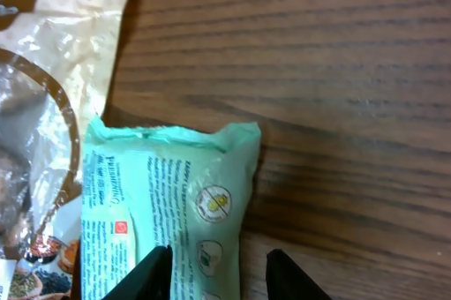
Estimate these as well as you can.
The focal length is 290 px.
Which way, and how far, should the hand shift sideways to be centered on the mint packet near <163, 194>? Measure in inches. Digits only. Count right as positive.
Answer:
-0.8
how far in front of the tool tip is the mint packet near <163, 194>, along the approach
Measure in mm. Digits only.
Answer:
19
